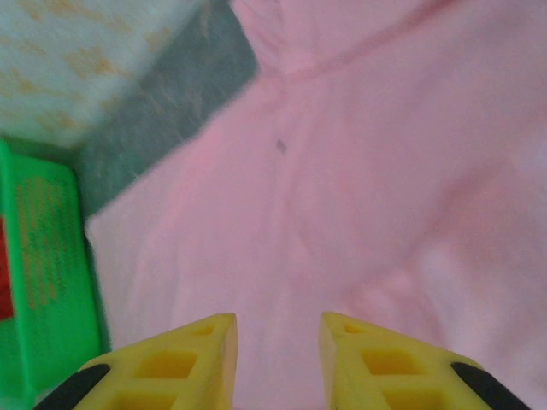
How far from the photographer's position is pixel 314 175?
22.4 cm

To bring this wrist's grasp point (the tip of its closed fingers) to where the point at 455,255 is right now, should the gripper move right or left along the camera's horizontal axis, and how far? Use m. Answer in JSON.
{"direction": "right", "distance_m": 0.090}

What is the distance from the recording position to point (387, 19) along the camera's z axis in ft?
0.616

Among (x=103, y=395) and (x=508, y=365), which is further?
(x=508, y=365)

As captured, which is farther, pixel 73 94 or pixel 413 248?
pixel 73 94

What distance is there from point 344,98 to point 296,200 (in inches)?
2.93

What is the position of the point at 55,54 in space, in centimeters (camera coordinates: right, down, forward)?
(-24.0, -16.0, 35.8)

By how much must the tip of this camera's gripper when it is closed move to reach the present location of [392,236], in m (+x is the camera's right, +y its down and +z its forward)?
(0.066, -0.016, 0.097)

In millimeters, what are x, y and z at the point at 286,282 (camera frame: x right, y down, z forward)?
(7, 58, 244)

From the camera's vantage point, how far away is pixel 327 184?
218 mm

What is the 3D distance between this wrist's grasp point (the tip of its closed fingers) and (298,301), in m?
0.149

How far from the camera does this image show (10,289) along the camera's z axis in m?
0.553

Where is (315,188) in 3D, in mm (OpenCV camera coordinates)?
(26, -9, 224)

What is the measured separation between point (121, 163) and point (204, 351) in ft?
1.304

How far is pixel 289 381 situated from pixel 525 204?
0.192 metres

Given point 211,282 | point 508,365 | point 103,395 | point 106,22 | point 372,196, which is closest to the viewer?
point 103,395

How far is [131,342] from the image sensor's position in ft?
1.363

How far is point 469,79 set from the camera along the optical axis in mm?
162

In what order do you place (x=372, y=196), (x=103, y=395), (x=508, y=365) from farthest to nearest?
(x=372, y=196)
(x=508, y=365)
(x=103, y=395)

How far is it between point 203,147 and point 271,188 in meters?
0.091

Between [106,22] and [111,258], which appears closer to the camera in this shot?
[106,22]

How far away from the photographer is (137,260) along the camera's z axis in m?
0.396

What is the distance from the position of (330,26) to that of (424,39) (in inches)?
2.49

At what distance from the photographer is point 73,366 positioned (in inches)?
17.12

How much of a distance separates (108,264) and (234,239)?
0.265 meters

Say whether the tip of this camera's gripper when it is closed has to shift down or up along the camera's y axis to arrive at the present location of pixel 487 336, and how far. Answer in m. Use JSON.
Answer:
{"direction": "down", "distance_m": 0.030}

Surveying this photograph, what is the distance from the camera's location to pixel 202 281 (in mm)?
312
